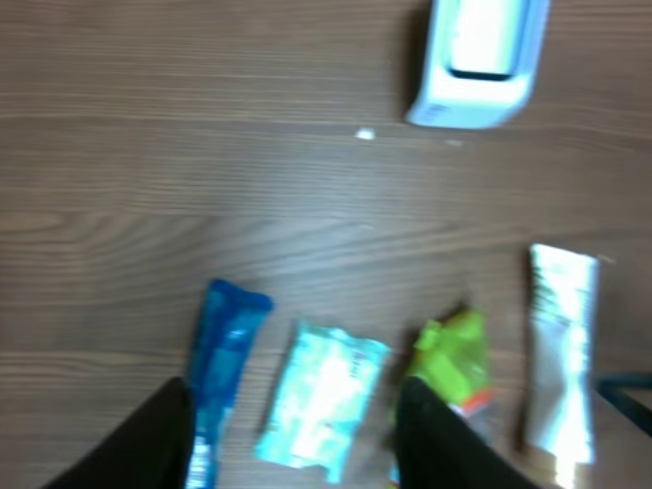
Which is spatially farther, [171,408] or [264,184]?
[264,184]

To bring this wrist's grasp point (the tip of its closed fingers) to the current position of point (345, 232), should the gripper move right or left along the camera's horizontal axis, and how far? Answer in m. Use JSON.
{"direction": "right", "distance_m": 0.027}

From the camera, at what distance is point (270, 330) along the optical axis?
16.02 inches

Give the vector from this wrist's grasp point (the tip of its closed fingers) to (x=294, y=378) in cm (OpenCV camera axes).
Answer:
(-2.0, 8.3, 29.0)

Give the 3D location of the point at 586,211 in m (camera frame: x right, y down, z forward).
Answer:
(0.263, -0.034, 0.469)

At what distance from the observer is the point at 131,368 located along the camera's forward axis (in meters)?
0.383

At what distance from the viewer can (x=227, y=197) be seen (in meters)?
0.405

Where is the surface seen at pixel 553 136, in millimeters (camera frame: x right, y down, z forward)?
(230, -110, 467)

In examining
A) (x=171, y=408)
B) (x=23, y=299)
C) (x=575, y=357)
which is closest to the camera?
(x=171, y=408)

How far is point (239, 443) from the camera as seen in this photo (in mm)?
398

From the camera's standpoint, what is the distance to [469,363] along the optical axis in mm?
386

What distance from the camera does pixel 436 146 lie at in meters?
0.444

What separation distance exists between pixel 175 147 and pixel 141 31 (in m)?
0.114

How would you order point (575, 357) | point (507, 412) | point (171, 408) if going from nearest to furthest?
point (171, 408) → point (575, 357) → point (507, 412)

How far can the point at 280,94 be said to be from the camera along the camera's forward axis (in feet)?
1.373

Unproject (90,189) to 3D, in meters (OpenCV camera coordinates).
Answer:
(-0.215, -0.050, 0.384)

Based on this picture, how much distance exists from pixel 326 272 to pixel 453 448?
354 mm

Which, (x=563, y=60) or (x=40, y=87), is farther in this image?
(x=563, y=60)

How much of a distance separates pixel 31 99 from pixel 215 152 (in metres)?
0.172

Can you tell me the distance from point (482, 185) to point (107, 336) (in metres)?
0.384

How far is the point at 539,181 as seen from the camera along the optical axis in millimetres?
462

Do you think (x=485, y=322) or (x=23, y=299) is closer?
(x=23, y=299)

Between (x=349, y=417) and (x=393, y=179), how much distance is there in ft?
0.731

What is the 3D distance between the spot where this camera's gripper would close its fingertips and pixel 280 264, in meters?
0.319

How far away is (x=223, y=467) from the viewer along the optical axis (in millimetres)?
394

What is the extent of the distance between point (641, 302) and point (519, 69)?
10.85 inches

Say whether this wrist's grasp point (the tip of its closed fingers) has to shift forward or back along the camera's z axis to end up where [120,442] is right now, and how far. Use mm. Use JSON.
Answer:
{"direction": "back", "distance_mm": 32}
